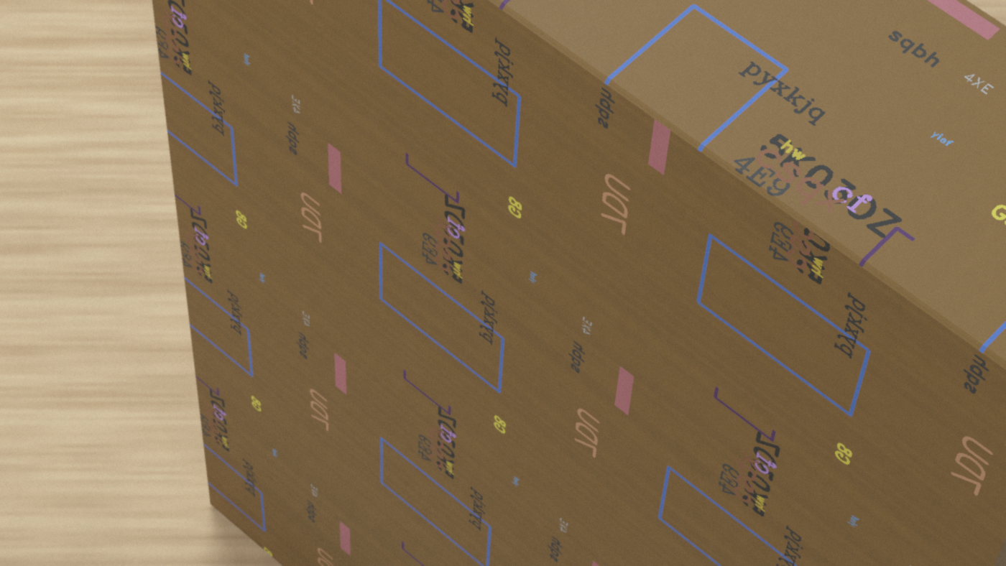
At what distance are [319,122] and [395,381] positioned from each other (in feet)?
0.249

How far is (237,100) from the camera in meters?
0.522

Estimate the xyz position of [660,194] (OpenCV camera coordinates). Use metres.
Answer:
(0.027, -0.015, 0.429)

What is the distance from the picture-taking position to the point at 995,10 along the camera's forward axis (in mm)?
805

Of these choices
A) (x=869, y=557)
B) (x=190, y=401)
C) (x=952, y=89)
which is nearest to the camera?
(x=952, y=89)

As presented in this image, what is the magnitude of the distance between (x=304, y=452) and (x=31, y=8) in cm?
23.4

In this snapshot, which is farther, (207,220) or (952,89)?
(207,220)

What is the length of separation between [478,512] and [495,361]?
0.064 meters

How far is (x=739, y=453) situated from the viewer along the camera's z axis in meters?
0.467

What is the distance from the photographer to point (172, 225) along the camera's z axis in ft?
2.446

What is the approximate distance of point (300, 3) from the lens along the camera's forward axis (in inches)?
18.77

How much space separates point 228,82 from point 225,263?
71mm

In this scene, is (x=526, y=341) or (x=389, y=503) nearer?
(x=526, y=341)

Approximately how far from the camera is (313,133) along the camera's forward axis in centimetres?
50.7

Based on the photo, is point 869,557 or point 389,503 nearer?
point 869,557

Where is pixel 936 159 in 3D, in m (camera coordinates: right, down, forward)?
(0.070, -0.020, 0.413)

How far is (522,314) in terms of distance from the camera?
0.493 meters

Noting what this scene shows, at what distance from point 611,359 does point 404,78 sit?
0.066 meters

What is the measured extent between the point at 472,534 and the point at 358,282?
0.245 feet

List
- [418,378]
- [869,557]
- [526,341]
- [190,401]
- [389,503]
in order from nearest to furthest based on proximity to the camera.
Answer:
[869,557] → [526,341] → [418,378] → [389,503] → [190,401]

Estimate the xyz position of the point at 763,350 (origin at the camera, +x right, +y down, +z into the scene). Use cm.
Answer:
(4.5, 1.2, 43.8)

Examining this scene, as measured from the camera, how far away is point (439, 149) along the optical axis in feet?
1.556

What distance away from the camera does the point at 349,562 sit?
64.5cm
